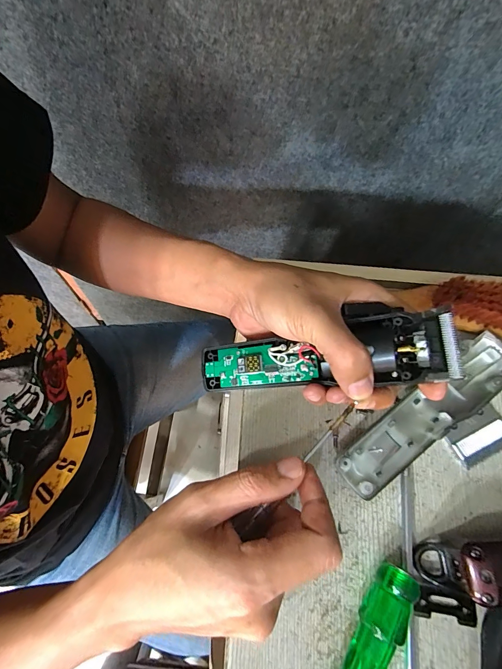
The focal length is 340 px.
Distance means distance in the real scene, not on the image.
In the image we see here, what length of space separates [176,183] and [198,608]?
1.700 ft

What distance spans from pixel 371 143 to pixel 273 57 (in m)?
0.171

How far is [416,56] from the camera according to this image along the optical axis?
0.376m

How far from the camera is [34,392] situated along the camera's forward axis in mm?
267

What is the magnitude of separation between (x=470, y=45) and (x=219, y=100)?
0.811ft

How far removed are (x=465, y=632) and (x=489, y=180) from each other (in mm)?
529

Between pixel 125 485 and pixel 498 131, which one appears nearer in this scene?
pixel 498 131

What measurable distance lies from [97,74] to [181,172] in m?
0.158

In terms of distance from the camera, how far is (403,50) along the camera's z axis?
369 mm

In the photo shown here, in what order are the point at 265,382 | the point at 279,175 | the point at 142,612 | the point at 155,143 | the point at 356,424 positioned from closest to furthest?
the point at 142,612 → the point at 265,382 → the point at 356,424 → the point at 155,143 → the point at 279,175

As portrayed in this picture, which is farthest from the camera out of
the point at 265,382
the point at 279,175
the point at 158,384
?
the point at 158,384

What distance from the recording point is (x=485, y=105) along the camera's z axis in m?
0.433

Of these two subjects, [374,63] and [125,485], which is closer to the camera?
[374,63]

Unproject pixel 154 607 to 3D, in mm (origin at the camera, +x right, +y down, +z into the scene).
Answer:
(-53, 146, 169)

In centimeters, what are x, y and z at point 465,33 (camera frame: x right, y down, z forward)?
(19.3, -28.0, 36.5)

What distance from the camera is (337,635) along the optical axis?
0.732 ft

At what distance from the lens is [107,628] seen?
0.591 feet

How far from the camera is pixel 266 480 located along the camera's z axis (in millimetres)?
194

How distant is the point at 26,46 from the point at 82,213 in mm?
176

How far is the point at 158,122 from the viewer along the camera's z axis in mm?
420

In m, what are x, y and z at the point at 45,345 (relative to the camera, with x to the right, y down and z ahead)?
(-0.187, 0.010, 0.280)

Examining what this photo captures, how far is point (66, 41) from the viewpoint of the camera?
331mm

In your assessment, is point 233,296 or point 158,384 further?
point 158,384
